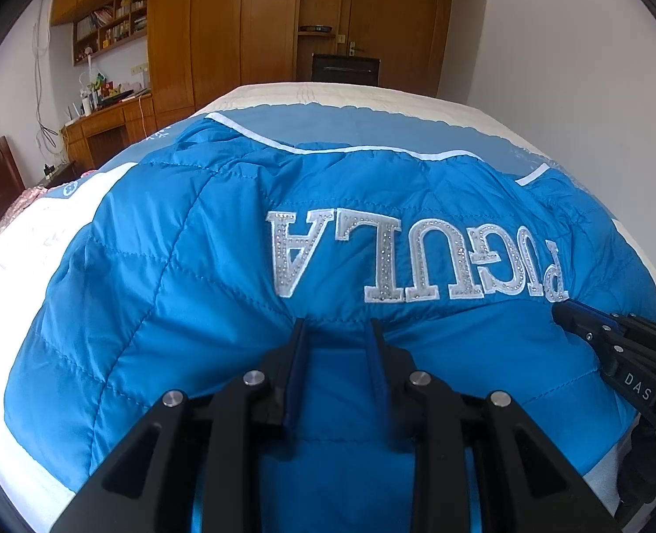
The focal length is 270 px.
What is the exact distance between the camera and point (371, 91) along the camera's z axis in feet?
2.345

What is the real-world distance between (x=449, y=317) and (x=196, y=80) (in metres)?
2.078

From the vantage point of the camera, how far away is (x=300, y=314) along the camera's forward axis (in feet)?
0.388

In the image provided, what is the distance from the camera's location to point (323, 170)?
6.52 inches

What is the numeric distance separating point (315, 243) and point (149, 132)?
7.311 ft

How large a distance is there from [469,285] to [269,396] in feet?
0.382

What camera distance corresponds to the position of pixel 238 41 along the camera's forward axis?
125.0 centimetres

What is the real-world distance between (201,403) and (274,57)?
1976 millimetres

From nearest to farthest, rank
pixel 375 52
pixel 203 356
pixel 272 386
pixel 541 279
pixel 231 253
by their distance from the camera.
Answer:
pixel 272 386, pixel 203 356, pixel 231 253, pixel 541 279, pixel 375 52

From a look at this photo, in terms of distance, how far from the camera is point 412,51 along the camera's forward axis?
1804 millimetres

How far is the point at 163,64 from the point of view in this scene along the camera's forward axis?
3.986 ft

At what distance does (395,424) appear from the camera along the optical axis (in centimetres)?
6.4

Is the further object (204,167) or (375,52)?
(375,52)

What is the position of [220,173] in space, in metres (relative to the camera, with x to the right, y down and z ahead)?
(-0.064, -0.055, 0.143)

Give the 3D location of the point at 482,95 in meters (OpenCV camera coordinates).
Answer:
(1.108, -1.235, 1.412)

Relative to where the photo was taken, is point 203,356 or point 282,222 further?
point 282,222

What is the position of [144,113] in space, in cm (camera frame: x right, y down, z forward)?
(-140.2, -115.2, 143.5)

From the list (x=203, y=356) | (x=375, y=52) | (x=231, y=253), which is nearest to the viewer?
(x=203, y=356)

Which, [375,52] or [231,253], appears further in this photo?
[375,52]

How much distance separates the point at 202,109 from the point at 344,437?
2.248 feet

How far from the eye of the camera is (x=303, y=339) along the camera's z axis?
10.2cm

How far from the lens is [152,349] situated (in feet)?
0.305

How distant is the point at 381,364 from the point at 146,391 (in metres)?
0.093
